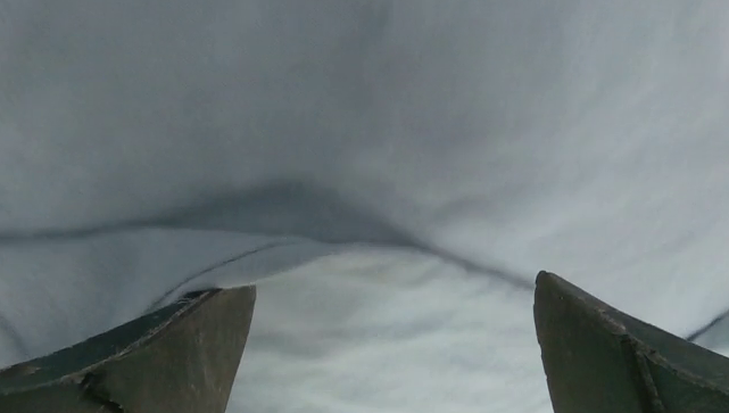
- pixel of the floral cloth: no floral cloth in view
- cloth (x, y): x=394, y=150
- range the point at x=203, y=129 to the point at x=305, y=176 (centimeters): 3
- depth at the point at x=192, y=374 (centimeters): 11
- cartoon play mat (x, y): not visible
